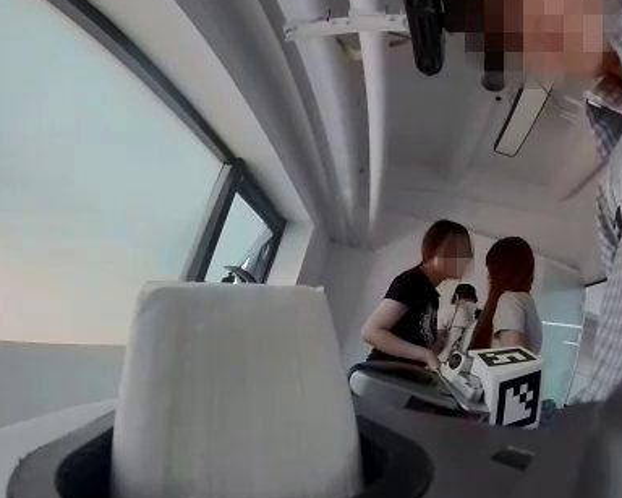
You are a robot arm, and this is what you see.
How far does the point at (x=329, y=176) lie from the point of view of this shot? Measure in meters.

1.790

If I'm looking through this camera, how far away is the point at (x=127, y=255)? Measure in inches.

32.6

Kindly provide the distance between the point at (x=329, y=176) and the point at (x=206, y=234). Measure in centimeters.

99.0

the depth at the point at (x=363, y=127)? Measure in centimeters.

154.7

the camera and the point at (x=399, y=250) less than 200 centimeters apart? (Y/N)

N

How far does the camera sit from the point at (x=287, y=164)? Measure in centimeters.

140.4

